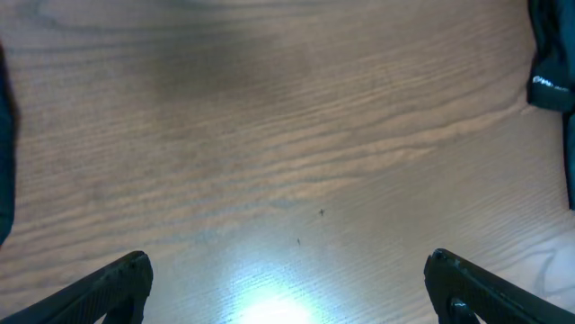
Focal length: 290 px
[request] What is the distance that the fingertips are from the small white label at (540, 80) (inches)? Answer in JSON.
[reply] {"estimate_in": 17.5}
